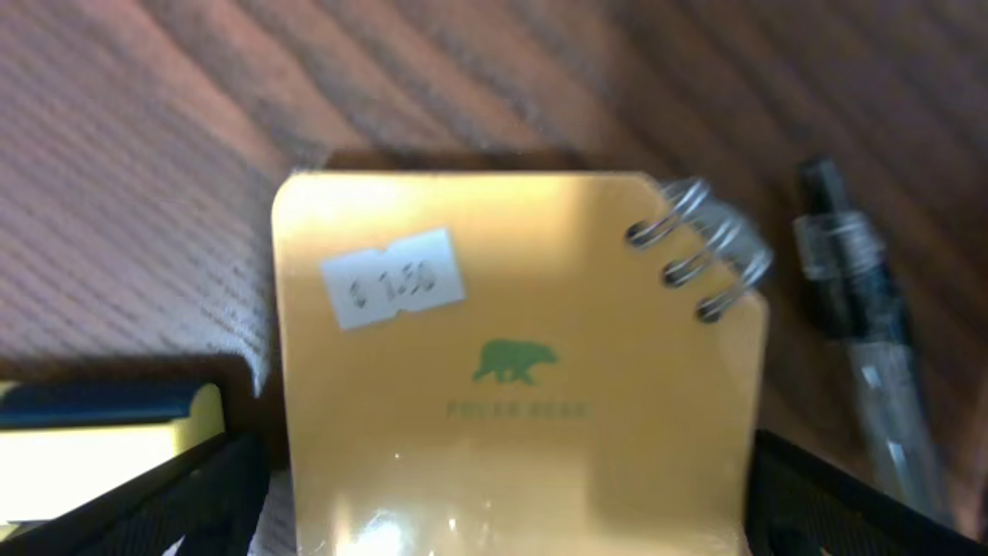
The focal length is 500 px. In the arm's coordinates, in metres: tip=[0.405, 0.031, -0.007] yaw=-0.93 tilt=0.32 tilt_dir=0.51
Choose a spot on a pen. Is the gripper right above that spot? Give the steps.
Pen: pixel (842, 249)
Spot straight below the gripper: (493, 455)
Gap right in the image ≈ 0.060 m
Gap up in the image ≈ 0.041 m
Image right, in the arm's axes = (cos(yaw), sin(yaw)) = (cos(-0.93), sin(-0.93)) = (0.598, -0.802)
Image up, in the arm's axes = (-sin(yaw), cos(yaw)) = (0.802, 0.598)
Move = gap right * image right + gap up * image up = 0.060 * (0.598, -0.802) + 0.041 * (0.802, 0.598) = (0.069, -0.024) m
Goal = tip + move = (0.405, 0.031) + (0.069, -0.024) = (0.474, 0.007) m
Distance to move = sqrt(0.069^2 + (-0.024)^2) = 0.073 m
Lined up (within 0.02 m)? 0.073 >= 0.02, so no
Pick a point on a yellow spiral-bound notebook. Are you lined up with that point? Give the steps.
Yellow spiral-bound notebook: pixel (522, 362)
Spot straight below the gripper: (493, 455)
Gap right in the image ≈ 0.005 m
Gap up in the image ≈ 0.021 m
Image right, in the arm's axes = (cos(yaw), sin(yaw)) = (cos(-0.93), sin(-0.93)) = (0.598, -0.802)
Image up, in the arm's axes = (-sin(yaw), cos(yaw)) = (0.802, 0.598)
Move = gap right * image right + gap up * image up = 0.005 * (0.598, -0.802) + 0.021 * (0.802, 0.598) = (0.020, 0.009) m
Goal = tip + move = (0.405, 0.031) + (0.020, 0.009) = (0.425, 0.040) m
Distance to move = sqrt(0.020^2 + 0.009^2) = 0.022 m
Lined up (within 0.02 m)? 0.022 >= 0.02, so no
